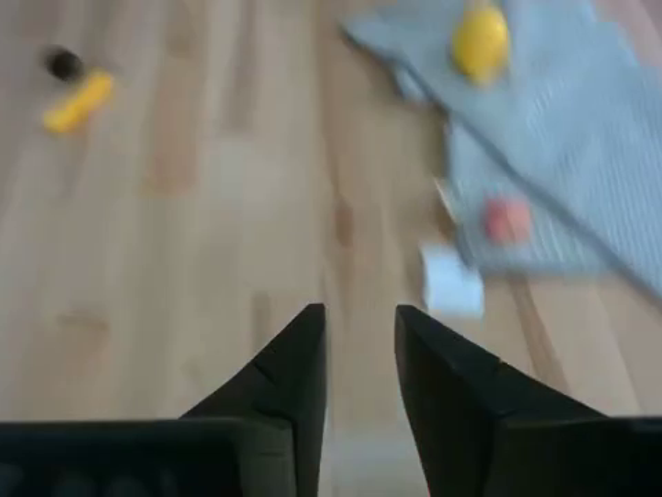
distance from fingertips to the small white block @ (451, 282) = 7.5 inches.
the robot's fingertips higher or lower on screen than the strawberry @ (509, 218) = Lower.
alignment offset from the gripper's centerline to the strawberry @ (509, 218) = Right by 4.2 inches / down by 1.2 inches.
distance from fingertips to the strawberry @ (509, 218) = 8.4 inches.
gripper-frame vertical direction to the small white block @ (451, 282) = Down.
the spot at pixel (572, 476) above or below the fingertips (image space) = Below.
